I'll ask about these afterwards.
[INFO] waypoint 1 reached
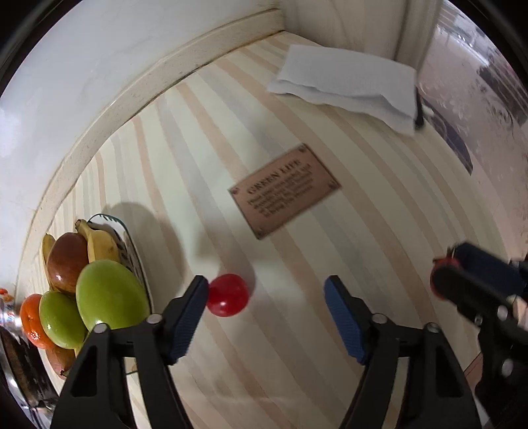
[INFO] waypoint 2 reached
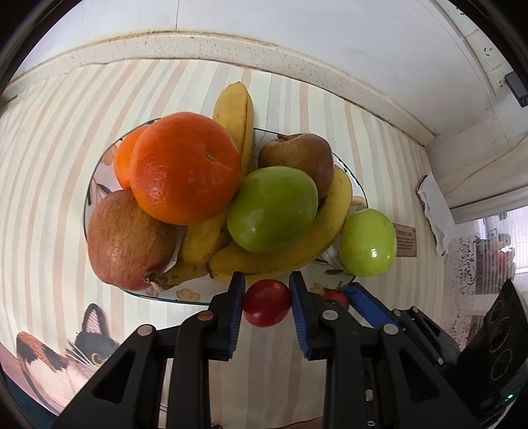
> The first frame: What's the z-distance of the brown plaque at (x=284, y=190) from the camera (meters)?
0.150
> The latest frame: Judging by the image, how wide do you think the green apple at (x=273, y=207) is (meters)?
0.047
